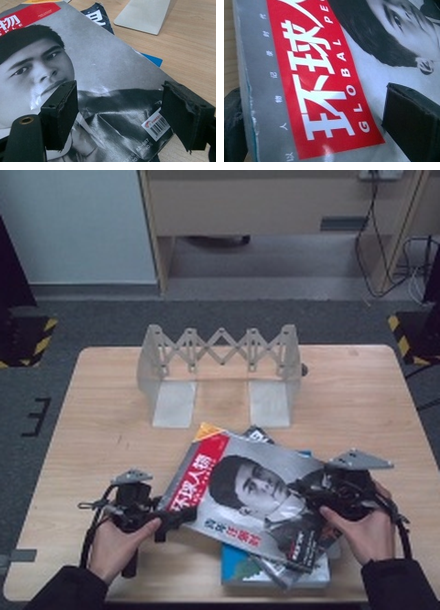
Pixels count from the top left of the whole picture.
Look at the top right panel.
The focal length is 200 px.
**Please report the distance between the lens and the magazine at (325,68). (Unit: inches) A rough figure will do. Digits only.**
4

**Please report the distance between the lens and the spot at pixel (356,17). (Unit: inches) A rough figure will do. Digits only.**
6

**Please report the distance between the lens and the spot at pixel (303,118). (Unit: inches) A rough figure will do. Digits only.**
3

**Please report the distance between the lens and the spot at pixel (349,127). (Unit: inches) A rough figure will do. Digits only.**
4

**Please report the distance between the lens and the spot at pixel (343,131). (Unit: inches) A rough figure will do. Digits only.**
3

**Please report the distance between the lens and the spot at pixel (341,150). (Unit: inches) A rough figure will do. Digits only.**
3

